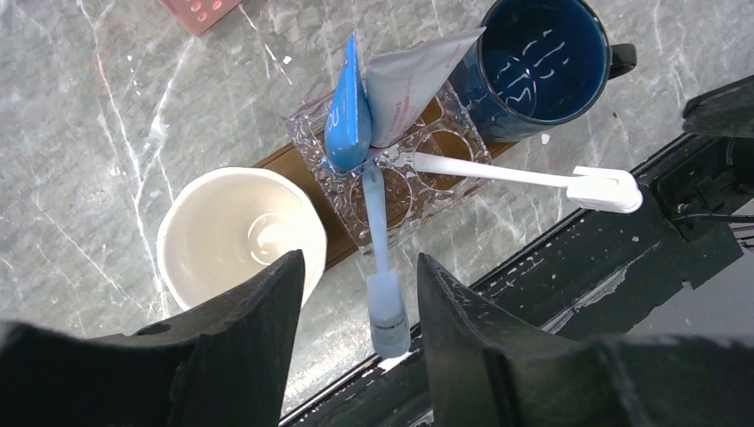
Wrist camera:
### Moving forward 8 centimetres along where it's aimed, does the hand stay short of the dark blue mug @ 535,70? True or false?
true

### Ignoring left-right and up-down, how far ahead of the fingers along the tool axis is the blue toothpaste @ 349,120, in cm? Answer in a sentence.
The along-axis distance from the fingertips to the blue toothpaste @ 349,120 works out to 5.6 centimetres.

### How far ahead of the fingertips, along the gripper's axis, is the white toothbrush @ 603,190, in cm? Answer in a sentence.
In the gripper's forward direction, the gap from the tips to the white toothbrush @ 603,190 measures 4.0 centimetres.

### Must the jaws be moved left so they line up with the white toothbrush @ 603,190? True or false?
false

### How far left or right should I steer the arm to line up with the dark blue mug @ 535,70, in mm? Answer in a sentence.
The left/right gap between the gripper fingers and the dark blue mug @ 535,70 measures 130 millimetres to the right.

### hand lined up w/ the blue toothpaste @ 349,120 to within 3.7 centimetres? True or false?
true

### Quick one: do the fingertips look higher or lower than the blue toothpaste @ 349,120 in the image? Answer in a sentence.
In the image, the fingertips appear lower than the blue toothpaste @ 349,120.

